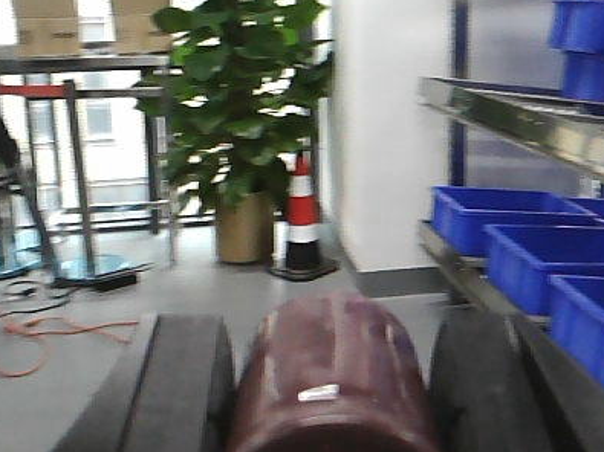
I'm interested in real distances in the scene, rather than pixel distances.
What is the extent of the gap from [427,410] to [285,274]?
9.720 feet

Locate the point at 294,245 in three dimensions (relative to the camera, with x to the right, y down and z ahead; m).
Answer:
(-0.031, 0.078, 3.122)

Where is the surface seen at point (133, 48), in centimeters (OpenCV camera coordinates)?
(-72.2, -76.7, 322.4)

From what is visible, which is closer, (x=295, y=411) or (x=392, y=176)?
(x=295, y=411)

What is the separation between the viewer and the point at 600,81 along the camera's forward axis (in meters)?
2.293

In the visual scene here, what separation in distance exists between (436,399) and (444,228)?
2.489 m

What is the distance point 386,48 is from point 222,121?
778mm

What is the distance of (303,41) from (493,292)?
59.37 inches

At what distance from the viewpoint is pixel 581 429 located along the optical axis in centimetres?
8.3

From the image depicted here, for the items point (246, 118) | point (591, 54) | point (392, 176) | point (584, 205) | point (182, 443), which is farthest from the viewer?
point (246, 118)

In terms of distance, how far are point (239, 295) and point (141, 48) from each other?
1167mm

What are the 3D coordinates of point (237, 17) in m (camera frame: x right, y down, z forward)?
(-0.266, -0.864, 3.073)

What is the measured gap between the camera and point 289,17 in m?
3.084

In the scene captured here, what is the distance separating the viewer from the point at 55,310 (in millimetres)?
2840

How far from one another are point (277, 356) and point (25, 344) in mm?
2621

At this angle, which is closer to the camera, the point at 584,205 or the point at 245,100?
the point at 584,205

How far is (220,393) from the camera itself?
98mm

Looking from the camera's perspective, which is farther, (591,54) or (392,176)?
(392,176)

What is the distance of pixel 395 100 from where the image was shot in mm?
2744

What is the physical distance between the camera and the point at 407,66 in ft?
8.903

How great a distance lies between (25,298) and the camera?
116.00 inches

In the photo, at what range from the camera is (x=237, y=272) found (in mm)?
3134

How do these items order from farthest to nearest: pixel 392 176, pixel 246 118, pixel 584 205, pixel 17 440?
pixel 246 118, pixel 392 176, pixel 584 205, pixel 17 440
